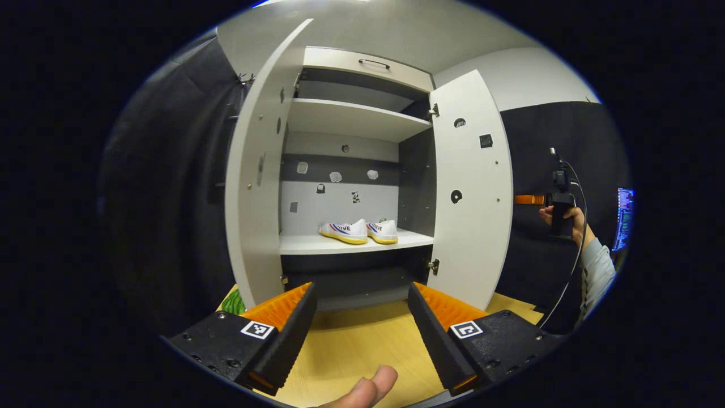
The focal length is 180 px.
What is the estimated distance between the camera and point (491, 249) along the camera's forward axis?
1.103 feet

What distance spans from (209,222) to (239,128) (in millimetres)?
805

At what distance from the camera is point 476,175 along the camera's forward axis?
39.1 centimetres

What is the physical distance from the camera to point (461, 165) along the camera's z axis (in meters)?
0.439

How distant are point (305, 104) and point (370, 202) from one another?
0.503 meters

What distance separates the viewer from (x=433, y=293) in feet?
0.383

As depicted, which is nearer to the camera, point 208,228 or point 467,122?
point 467,122

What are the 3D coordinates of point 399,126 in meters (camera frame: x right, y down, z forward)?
(0.136, -0.325, 0.587)

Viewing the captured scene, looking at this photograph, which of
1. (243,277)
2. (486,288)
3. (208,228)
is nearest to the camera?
(243,277)

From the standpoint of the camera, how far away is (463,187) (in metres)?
0.434

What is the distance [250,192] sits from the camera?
0.581 feet

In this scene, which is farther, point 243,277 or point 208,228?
point 208,228

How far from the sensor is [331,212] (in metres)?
0.710

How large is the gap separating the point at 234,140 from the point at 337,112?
0.442 m

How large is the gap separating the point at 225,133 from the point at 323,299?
3.516ft

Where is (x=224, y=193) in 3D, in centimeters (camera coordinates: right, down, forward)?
(-73.5, -7.5, 75.9)

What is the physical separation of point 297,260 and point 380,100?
793mm

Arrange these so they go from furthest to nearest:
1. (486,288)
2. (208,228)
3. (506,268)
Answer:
1. (506,268)
2. (208,228)
3. (486,288)

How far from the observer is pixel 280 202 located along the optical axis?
0.621 metres

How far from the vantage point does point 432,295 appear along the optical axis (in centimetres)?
11.4

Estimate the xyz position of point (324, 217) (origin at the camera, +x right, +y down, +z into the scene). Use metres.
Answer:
(-0.149, 0.054, 0.701)

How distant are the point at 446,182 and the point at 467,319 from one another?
1.615ft

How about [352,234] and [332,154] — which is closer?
[352,234]
